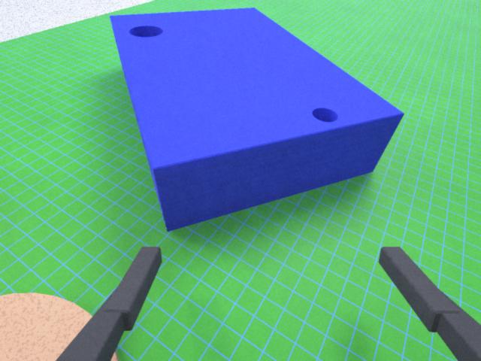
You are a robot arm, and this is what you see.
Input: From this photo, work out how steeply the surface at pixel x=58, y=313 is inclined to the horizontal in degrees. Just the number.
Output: 0
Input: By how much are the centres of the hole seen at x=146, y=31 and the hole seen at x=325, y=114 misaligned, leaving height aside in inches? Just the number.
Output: 6.0
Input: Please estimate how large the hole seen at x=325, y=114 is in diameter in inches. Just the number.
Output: 0.5
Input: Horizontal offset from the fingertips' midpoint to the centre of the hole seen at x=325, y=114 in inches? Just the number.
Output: 2.9
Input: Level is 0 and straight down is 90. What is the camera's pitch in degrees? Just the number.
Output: 46
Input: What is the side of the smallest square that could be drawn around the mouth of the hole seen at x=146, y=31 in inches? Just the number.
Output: 1.0
